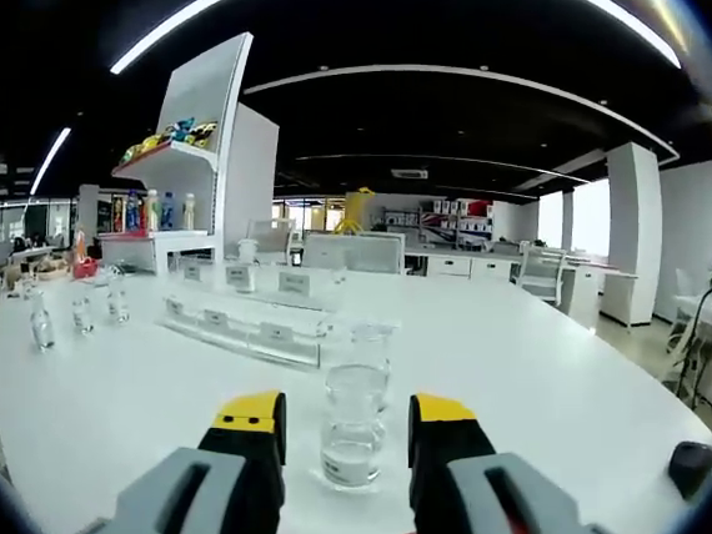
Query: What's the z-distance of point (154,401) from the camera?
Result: 19.3 cm, roughly.
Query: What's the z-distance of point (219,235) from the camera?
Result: 114.1 cm, roughly.
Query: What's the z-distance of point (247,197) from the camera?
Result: 313.4 cm, roughly.
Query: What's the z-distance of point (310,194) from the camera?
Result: 563.4 cm, roughly.
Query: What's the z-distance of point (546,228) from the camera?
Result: 494.2 cm, roughly.
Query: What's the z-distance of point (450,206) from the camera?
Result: 546.6 cm, roughly.
